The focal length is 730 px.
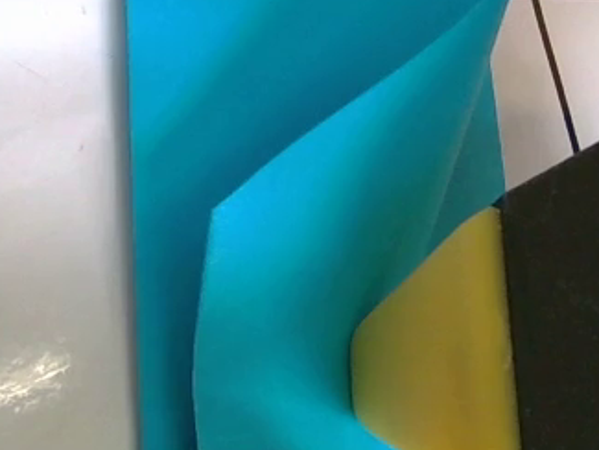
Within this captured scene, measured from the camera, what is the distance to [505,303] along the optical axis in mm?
83

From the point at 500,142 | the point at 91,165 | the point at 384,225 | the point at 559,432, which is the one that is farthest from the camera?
the point at 500,142

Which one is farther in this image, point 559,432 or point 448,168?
point 448,168

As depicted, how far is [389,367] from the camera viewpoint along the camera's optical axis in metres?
0.10

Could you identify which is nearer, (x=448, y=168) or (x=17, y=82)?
(x=17, y=82)

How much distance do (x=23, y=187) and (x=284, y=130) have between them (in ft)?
0.14

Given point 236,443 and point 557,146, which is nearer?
point 236,443

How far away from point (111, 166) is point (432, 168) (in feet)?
0.19

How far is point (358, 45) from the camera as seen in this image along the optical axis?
0.13 meters

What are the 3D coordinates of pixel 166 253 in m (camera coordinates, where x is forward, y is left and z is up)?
(0.101, 0.018, -0.004)

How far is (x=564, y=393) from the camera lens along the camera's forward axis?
0.07 m

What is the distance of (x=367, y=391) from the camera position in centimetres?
10.8

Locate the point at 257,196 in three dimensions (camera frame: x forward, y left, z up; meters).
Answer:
(0.104, 0.006, 0.004)

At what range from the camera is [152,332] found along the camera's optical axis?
0.319ft

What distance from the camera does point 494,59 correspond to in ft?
0.55

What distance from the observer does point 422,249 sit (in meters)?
0.13

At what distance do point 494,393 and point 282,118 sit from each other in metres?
0.06

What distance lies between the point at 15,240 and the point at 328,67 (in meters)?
0.06

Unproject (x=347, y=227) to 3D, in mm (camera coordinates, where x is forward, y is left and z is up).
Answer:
(115, -8, 0)

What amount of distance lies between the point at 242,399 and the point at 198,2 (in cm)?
6.0

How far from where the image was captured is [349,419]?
11.4 centimetres

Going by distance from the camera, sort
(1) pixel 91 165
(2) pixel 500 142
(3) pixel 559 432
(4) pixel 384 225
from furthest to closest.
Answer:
(2) pixel 500 142 → (4) pixel 384 225 → (1) pixel 91 165 → (3) pixel 559 432
